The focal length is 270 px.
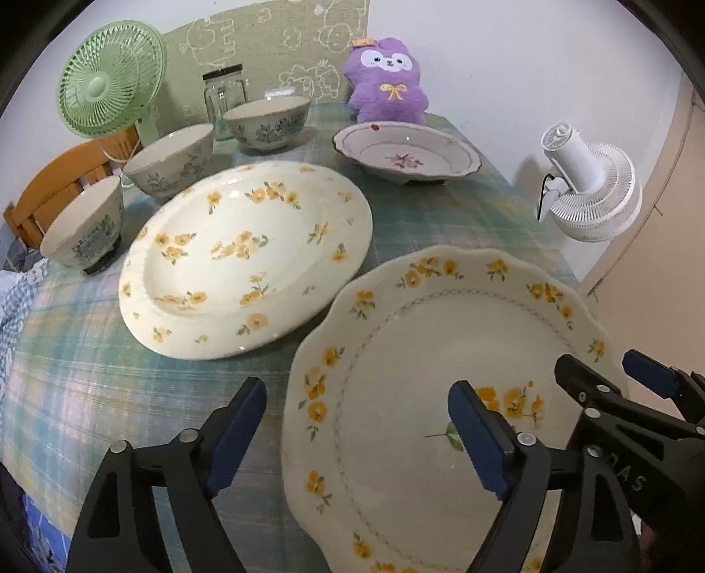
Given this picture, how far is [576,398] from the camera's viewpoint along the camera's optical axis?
0.098 meters

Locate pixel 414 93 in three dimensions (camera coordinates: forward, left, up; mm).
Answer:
(339, -99, 355)

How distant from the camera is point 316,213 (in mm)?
206

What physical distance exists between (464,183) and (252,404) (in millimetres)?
316

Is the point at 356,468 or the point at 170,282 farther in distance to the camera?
the point at 170,282

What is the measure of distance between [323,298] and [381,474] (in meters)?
0.095

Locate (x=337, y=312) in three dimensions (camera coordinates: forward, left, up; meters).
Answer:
(0.135, 0.009, -0.003)

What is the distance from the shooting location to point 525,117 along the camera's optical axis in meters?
0.448

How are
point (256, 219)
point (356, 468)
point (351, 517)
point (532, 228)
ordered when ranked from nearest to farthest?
point (351, 517)
point (356, 468)
point (256, 219)
point (532, 228)

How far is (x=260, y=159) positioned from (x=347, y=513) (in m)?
0.387

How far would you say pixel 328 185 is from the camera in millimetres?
206

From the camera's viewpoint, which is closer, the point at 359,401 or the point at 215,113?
the point at 359,401

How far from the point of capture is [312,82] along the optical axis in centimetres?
40.9

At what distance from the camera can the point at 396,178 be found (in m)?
0.256

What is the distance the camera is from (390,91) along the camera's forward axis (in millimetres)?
332

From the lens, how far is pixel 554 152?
0.373m

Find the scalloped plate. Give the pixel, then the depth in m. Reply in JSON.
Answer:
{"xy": [419, 352], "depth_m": 0.149}

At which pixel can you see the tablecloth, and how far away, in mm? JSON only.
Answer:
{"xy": [131, 366], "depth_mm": 147}

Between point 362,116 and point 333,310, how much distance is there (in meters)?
0.389
